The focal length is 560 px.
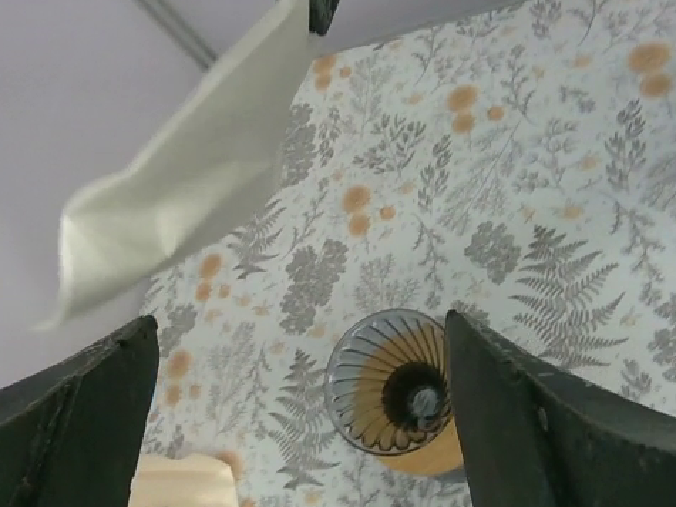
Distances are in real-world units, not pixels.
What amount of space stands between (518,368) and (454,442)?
326mm

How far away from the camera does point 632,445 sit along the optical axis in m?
0.069

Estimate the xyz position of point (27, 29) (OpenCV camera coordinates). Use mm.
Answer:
(-414, -300, 718)

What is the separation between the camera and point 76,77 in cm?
77.6

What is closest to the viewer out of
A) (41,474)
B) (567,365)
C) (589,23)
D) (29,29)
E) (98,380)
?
(41,474)

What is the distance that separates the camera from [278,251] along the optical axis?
750 millimetres

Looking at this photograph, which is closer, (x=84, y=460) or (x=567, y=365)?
(x=84, y=460)

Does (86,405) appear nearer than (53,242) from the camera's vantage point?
Yes

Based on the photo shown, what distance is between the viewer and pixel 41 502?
8.1 centimetres

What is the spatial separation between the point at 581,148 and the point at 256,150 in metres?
0.530

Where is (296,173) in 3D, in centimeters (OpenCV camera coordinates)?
(-6.0, -11.5, 79.8)

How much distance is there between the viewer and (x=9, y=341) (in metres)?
0.671

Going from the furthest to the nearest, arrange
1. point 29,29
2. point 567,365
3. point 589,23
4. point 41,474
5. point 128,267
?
point 29,29 → point 589,23 → point 567,365 → point 128,267 → point 41,474

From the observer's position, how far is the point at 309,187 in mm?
773

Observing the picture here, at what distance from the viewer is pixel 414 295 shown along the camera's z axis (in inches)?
24.40

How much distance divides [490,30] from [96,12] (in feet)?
1.867

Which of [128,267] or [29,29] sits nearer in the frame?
[128,267]

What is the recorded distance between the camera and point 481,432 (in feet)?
0.395

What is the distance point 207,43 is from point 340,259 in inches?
20.79

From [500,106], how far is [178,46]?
576 millimetres

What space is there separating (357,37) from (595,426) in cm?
89.6

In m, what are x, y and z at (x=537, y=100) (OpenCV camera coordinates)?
(0.229, -0.176, 0.653)

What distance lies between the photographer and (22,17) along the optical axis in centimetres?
71.1
